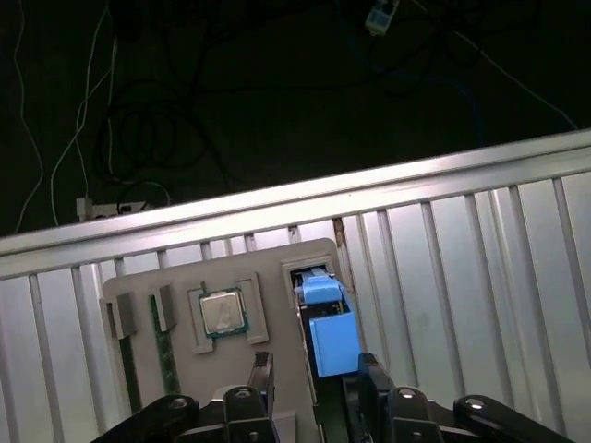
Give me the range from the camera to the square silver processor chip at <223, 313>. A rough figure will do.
30 centimetres

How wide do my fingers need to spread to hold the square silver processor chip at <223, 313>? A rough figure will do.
3 centimetres

